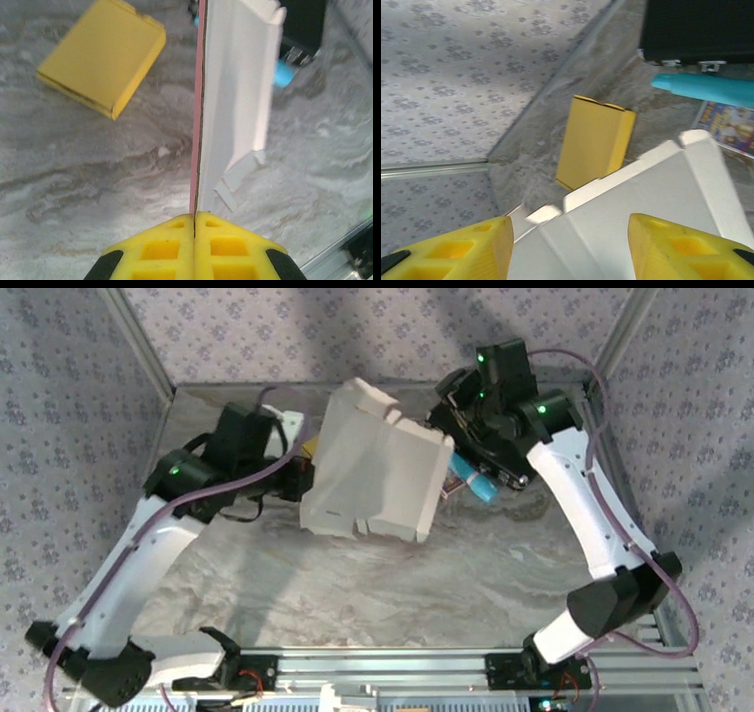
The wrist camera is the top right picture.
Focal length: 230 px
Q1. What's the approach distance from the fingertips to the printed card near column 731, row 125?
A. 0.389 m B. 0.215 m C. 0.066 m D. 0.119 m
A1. B.

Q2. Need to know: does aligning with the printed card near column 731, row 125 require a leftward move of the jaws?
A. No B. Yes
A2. A.

